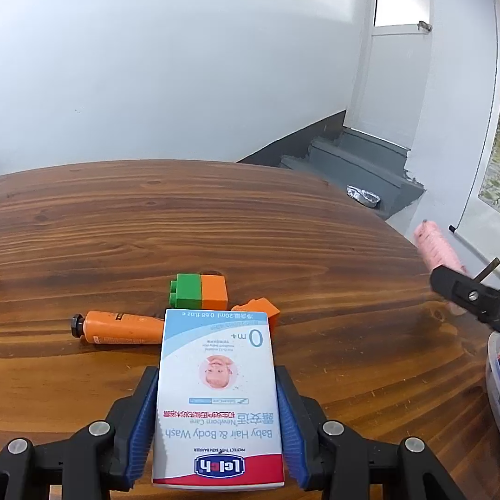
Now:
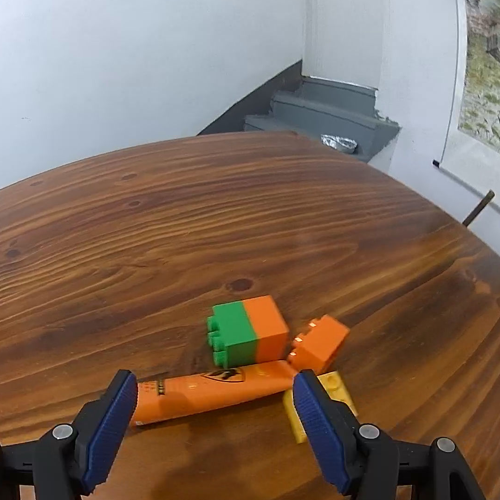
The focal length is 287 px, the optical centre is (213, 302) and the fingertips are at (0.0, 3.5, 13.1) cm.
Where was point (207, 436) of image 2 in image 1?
[144, 365]
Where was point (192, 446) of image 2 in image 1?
[131, 369]
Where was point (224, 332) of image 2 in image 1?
[178, 291]
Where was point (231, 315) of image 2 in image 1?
[189, 282]
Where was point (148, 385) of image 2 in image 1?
[111, 314]
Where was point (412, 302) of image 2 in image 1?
[366, 320]
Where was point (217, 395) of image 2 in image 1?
[157, 331]
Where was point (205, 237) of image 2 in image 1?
[199, 238]
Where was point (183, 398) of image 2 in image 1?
[131, 326]
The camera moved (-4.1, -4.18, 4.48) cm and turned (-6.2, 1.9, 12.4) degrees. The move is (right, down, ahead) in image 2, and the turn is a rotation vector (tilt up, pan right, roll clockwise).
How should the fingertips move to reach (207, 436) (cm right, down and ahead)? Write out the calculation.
In image 1: (144, 365)
Lens distortion: too large to triangulate
Estimated depth ≈ 14.6 cm
Right of the camera ≈ -0.3 cm
Down from the camera ≈ 7.4 cm
Offset = (right, down, depth) - fingertips = (-0.3, 7.4, 14.6) - (0.0, 3.5, 13.1) = (-0.3, 3.9, 1.5) cm
Between the fingers? no
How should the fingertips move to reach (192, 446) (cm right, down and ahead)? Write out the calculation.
In image 1: (131, 369)
Lens distortion: too large to triangulate
Estimated depth ≈ 14.2 cm
Right of the camera ≈ -1.1 cm
Down from the camera ≈ 7.9 cm
Offset = (right, down, depth) - fingertips = (-1.1, 7.9, 14.2) - (0.0, 3.5, 13.1) = (-1.1, 4.4, 1.1) cm
Between the fingers? no
